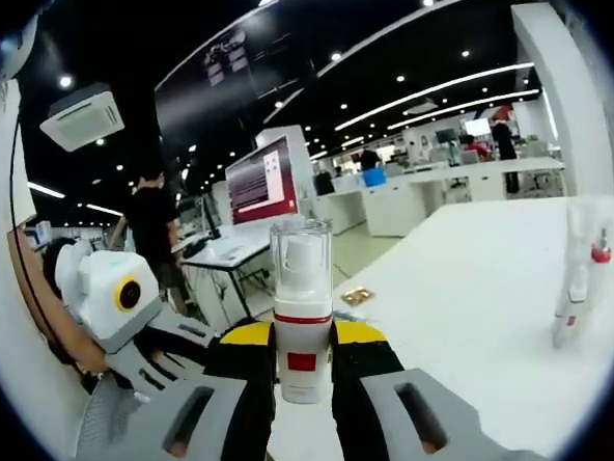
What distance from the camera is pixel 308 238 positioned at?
0.089m

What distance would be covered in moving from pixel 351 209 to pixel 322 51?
2.740 metres

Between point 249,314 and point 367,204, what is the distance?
220.3 cm

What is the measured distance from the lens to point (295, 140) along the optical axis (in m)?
4.823

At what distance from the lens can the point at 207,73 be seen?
0.510 metres

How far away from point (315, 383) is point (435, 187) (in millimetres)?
3505

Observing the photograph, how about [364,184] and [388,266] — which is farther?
[364,184]

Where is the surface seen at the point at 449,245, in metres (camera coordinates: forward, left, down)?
(0.547, -0.420, 0.046)

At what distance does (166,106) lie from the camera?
594mm

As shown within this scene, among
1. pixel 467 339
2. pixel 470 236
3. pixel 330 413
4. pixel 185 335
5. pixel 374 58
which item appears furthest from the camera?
pixel 374 58

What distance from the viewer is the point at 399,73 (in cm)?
315.6

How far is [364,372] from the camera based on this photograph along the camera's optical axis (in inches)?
2.47

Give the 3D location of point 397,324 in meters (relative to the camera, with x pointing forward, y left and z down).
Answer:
(0.338, -0.160, 0.166)

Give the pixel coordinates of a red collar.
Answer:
(601, 255)

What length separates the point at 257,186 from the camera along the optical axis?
0.664 metres

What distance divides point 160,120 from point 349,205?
3590mm

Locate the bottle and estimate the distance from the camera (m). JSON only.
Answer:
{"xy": [302, 308], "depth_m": 0.093}

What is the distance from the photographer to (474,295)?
31.2 centimetres

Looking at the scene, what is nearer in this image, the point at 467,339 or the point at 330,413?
the point at 330,413
